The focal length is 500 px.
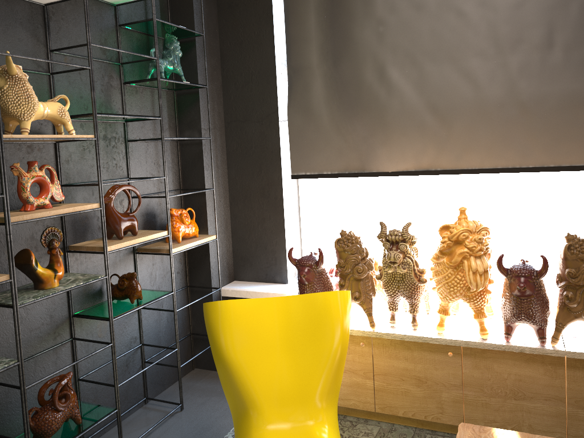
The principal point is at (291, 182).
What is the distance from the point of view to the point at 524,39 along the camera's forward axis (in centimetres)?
283

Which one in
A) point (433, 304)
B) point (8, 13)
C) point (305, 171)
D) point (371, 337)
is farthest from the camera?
point (305, 171)

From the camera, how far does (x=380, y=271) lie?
2695mm

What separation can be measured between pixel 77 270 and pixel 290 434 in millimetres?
1397

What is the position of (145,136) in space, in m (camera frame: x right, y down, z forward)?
(-0.91, -0.29, 3.14)

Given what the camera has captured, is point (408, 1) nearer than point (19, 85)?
No

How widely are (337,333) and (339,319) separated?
6 centimetres

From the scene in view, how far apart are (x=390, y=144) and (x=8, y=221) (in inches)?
83.5

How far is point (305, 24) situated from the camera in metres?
3.34

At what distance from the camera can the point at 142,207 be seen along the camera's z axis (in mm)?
3106

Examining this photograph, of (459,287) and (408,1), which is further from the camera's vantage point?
(408,1)

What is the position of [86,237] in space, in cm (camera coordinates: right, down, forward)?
(-110, 29, 269)

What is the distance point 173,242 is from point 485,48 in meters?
2.21

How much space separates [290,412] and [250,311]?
431 mm

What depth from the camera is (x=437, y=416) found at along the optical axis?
2.58m

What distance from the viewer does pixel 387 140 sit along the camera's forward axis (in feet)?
10.3

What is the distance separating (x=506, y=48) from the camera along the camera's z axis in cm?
287

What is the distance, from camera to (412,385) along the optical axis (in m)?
2.62

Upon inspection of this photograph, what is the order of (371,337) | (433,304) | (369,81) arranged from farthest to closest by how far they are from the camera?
(369,81) > (433,304) > (371,337)

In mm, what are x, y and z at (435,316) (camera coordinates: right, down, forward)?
(803, 749, 2823)

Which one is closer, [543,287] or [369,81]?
[543,287]

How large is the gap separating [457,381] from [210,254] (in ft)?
5.71

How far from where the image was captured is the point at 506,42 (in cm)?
287
